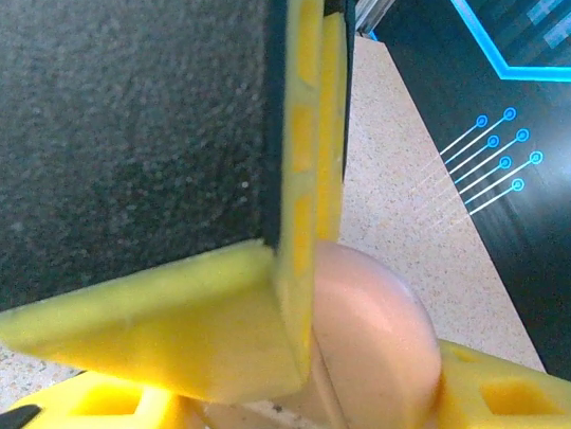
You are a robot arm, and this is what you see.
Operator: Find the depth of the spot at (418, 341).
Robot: About 2.6 inches
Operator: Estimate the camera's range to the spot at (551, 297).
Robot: About 20.5 inches
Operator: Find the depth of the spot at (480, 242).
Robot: About 23.5 inches
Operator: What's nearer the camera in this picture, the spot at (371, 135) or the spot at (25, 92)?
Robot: The spot at (25, 92)
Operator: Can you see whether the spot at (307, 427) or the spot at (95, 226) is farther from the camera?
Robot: The spot at (307, 427)
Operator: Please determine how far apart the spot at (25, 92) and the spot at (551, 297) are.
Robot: About 24.3 inches
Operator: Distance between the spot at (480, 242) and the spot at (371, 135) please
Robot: About 8.8 inches
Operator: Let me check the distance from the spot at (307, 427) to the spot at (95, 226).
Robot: About 2.1 inches
